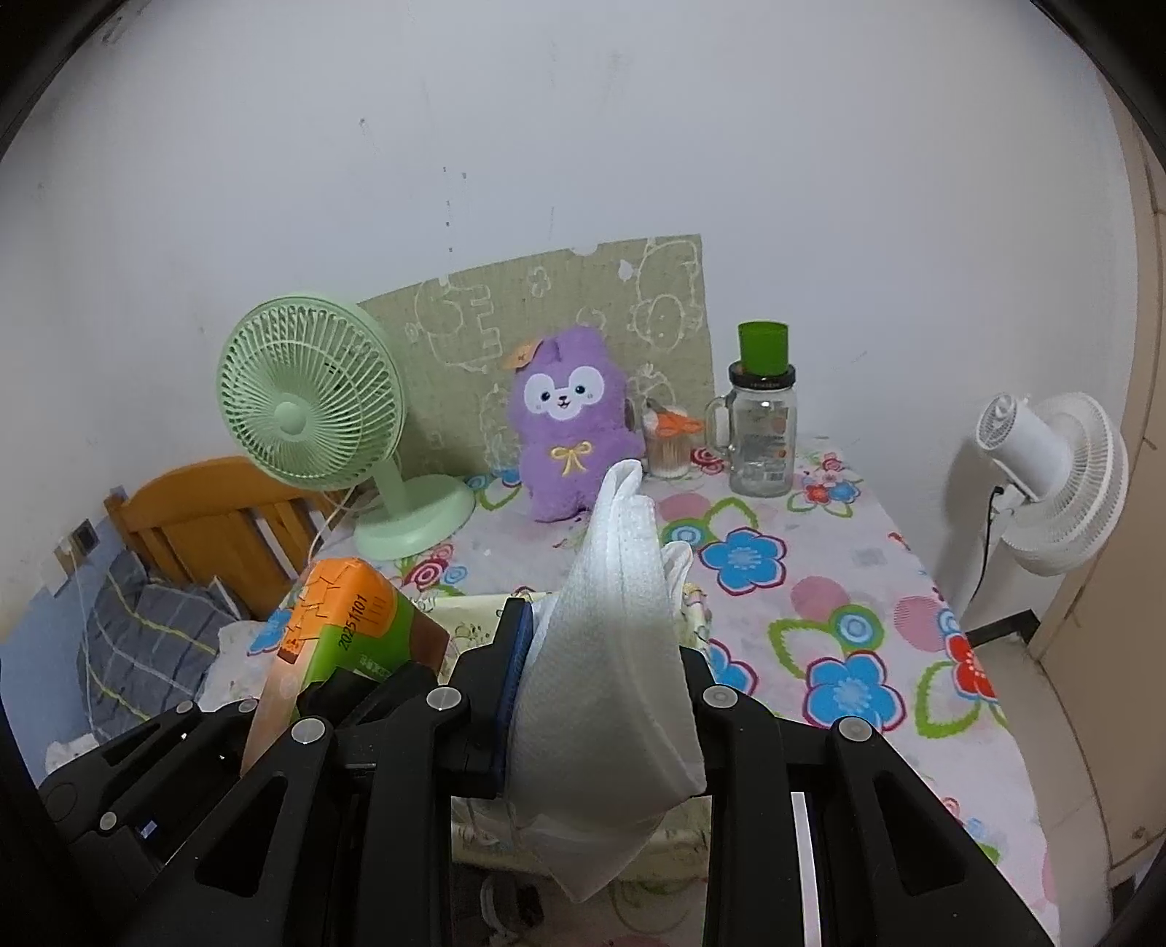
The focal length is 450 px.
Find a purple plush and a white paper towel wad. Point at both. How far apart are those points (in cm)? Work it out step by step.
Purple plush: pixel (568, 395), depth ~ 48.1 cm
White paper towel wad: pixel (605, 751), depth ~ 6.6 cm
Difference in the image plane ~ 15.5 cm
Depth difference = 48.1 - 6.6 = 41.5 cm
Distance = sqrt(difference in the image plane**2 + depth difference**2) = sqrt(15.5**2 + 41.5**2) = 44.3 cm
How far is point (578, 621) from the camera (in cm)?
7.3
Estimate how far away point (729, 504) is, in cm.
47.3
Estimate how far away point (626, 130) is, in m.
0.39
